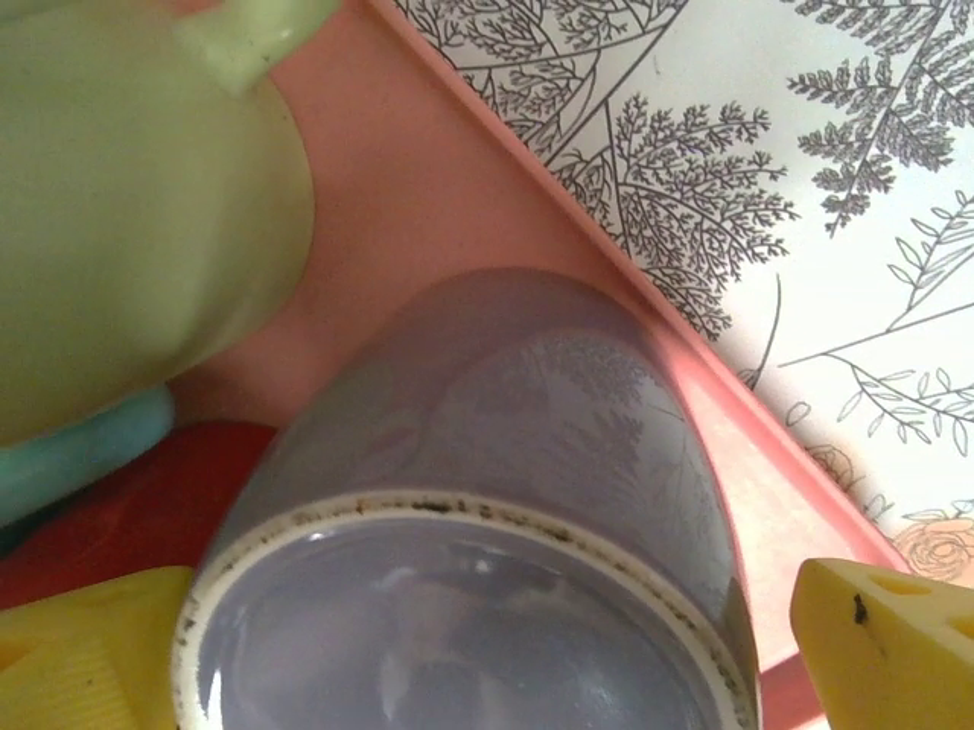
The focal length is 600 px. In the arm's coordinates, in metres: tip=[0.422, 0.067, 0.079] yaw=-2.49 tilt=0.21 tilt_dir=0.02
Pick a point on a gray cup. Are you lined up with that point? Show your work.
Gray cup: pixel (481, 540)
Going straight down, the gripper lands at: (498, 590)
Gap right in the picture ≈ 0.003 m
Gap up in the picture ≈ 0.027 m
Picture right, in the arm's axes = (cos(yaw), sin(yaw)) = (cos(-2.49), sin(-2.49)) = (-0.795, -0.606)
Picture up, in the arm's axes = (-sin(yaw), cos(yaw)) = (0.606, -0.795)
Move = gap right × picture right + gap up × picture up = 0.003 × (-0.795, -0.606) + 0.027 × (0.606, -0.795) = (0.014, -0.023) m
Goal = tip + move = (0.422, 0.067) + (0.014, -0.023) = (0.436, 0.044) m
Length of the move = √(0.014² + (-0.023)²) = 0.027 m
Lined up (within 0.02 m)? 0.027 ≥ 0.02, so no
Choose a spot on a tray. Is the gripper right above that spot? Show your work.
Tray: pixel (431, 193)
Going straight down, the gripper lands at: (498, 590)
Gap right in the picture ≈ -0.024 m
Gap up in the picture ≈ 0.058 m
Picture right, in the arm's axes = (cos(yaw), sin(yaw)) = (cos(-2.49), sin(-2.49)) = (-0.795, -0.606)
Picture up, in the arm's axes = (-sin(yaw), cos(yaw)) = (0.606, -0.795)
Move = gap right × picture right + gap up × picture up = -0.024 × (-0.795, -0.606) + 0.058 × (0.606, -0.795) = (0.054, -0.032) m
Goal = tip + move = (0.422, 0.067) + (0.054, -0.032) = (0.476, 0.035) m
Length of the move = √(0.054² + (-0.032)²) = 0.063 m
Lined up (within 0.02 m)? 0.063 ≥ 0.02, so no
